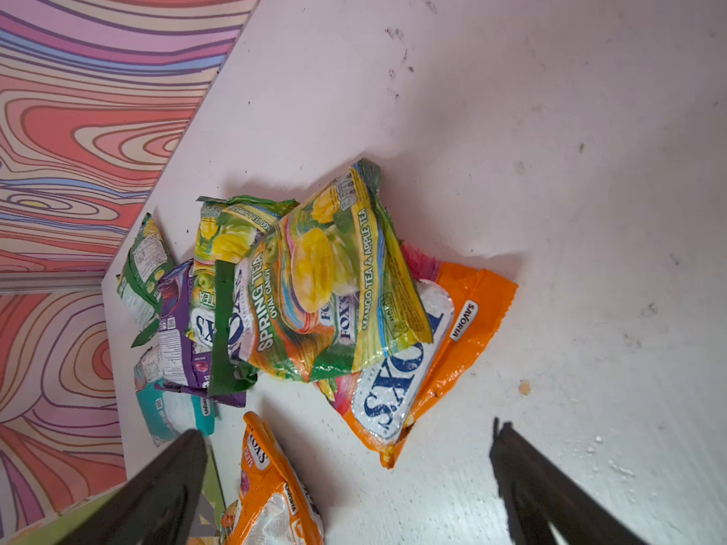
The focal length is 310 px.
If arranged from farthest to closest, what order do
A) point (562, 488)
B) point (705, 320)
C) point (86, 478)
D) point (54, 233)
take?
1. point (86, 478)
2. point (54, 233)
3. point (705, 320)
4. point (562, 488)

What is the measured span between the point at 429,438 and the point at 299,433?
0.14 metres

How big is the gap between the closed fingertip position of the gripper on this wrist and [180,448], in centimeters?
4.8

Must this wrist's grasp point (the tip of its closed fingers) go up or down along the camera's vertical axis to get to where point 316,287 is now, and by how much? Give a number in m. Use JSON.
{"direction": "up", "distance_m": 0.042}

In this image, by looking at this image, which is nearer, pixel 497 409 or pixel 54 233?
pixel 497 409

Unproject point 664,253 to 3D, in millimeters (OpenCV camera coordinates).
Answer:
(129, -8, 139)

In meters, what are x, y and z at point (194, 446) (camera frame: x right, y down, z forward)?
(-0.050, 0.047, 0.086)

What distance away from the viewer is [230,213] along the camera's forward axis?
29.2 cm

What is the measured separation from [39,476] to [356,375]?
2.584 feet

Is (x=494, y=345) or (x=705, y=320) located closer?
(x=705, y=320)

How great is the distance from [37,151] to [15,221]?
190 mm

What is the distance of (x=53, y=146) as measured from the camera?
404mm

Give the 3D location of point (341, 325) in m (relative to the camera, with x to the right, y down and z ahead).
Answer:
(-0.013, 0.028, 0.172)

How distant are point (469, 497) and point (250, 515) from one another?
182mm

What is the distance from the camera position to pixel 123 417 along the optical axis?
60.8 cm

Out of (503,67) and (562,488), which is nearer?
(562,488)

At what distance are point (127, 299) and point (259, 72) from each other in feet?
1.21

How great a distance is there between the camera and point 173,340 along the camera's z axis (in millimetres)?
339

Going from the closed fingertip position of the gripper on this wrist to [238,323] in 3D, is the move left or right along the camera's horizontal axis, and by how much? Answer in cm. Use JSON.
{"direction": "left", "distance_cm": 8.5}

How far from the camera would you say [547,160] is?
16.3cm

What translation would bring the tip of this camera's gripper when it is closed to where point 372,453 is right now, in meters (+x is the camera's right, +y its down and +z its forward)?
(0.011, 0.078, 0.138)

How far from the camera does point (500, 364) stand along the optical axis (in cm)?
18.0

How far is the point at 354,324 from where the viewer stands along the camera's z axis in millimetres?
168

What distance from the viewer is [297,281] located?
7.57 inches

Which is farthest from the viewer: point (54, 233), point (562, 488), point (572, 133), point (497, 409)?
point (54, 233)

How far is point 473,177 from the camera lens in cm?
18.5

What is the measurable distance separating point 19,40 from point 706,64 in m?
0.54
